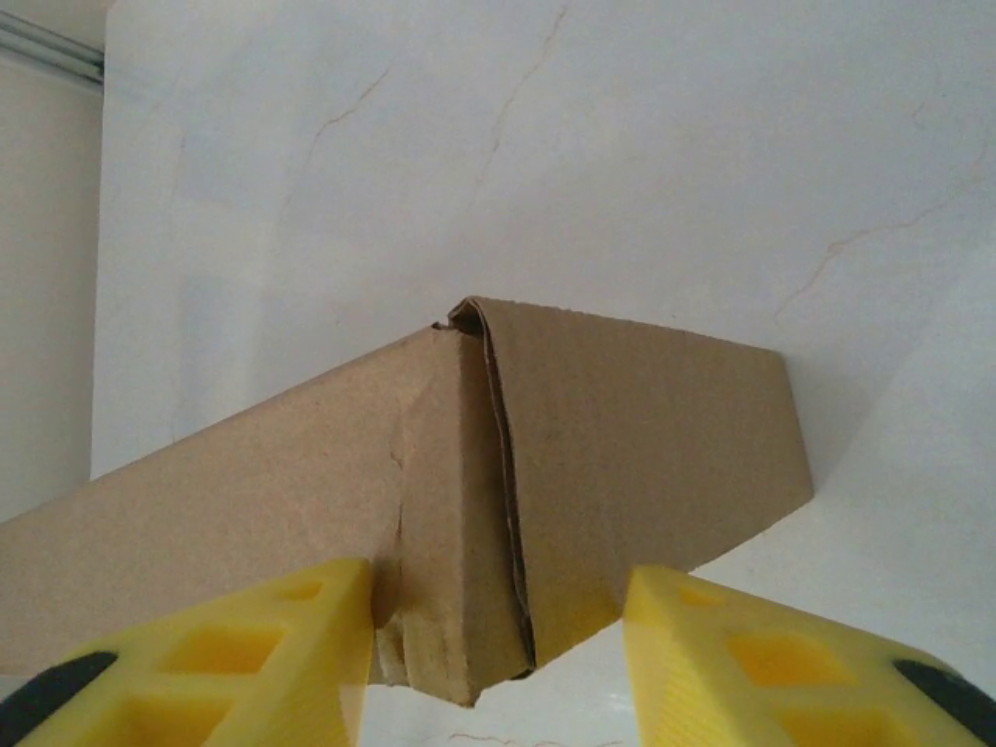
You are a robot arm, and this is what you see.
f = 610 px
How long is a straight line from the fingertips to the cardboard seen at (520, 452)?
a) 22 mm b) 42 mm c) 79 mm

a

